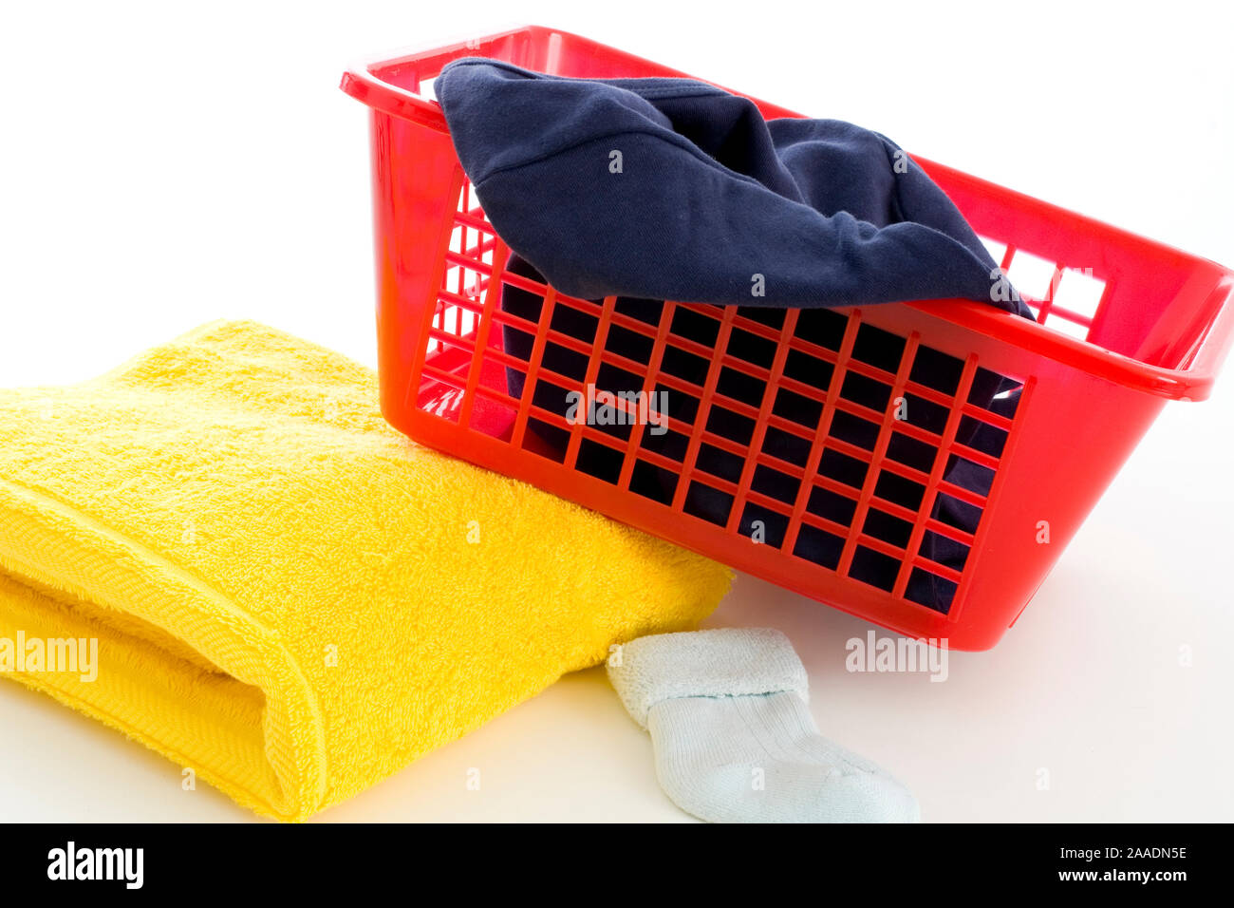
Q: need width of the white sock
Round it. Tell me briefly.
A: Probably around 0.06m.
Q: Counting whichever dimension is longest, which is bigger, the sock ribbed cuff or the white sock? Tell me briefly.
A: The white sock, at its longest.
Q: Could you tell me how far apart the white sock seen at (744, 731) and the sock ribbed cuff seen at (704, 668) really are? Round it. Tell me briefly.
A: They're about 0.04m apart.
